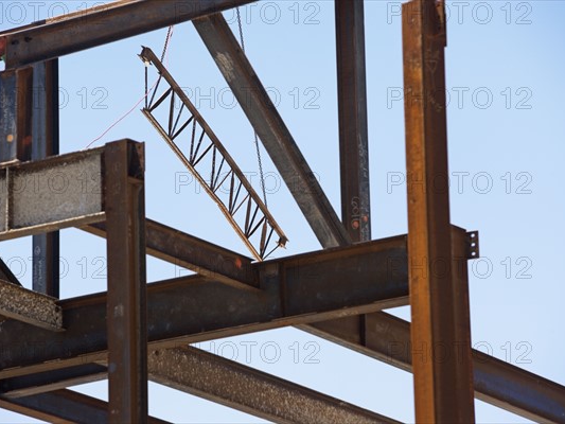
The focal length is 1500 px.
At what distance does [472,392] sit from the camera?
489 inches

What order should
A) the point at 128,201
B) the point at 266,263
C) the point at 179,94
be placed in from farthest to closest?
1. the point at 179,94
2. the point at 266,263
3. the point at 128,201

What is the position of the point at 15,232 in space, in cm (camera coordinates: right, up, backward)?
(-234, -18, -1314)

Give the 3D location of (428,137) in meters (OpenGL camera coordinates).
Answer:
(1.23, 0.63, -12.64)

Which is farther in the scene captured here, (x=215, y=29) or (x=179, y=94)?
(x=179, y=94)

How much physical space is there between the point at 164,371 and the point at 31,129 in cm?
454

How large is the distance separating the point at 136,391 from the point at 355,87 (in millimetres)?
5454

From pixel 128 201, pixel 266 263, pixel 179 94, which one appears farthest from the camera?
pixel 179 94

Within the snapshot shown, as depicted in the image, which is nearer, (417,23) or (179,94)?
(417,23)

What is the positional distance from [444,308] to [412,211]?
86 centimetres

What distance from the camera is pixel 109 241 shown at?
1250 centimetres

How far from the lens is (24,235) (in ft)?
43.2

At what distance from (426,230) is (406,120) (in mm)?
1006

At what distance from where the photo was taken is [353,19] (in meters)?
16.4

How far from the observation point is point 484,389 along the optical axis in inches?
644

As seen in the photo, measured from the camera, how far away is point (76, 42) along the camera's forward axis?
1443 cm

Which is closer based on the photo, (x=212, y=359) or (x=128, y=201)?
(x=128, y=201)

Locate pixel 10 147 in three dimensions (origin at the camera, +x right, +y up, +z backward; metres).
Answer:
(-2.47, 0.58, -13.60)

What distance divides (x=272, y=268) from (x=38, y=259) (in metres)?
2.95

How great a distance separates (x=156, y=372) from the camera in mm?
17184

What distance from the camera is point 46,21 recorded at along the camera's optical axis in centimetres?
1516

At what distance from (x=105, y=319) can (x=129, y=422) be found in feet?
13.8

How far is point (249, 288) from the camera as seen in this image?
612 inches
